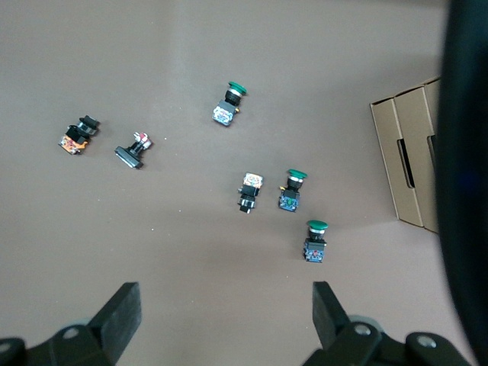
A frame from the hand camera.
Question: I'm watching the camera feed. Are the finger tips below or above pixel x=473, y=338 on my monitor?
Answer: Above.

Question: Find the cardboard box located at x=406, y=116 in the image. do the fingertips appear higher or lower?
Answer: Lower.

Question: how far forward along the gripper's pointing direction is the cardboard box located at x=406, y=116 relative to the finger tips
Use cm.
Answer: 32.9cm.

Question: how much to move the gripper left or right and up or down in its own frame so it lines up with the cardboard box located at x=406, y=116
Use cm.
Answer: 27.5cm right; 13.3cm up.

